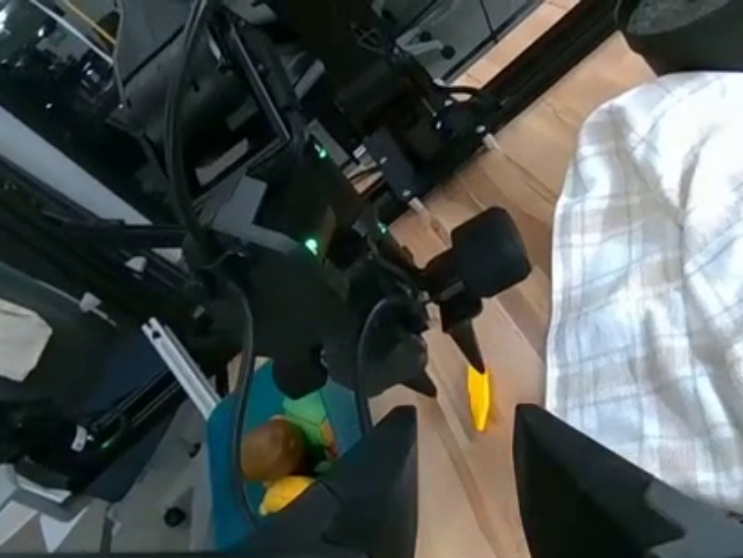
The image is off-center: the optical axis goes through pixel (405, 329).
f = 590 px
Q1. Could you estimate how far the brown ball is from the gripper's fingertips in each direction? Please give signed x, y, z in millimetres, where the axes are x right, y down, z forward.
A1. (-126, 84, 367)

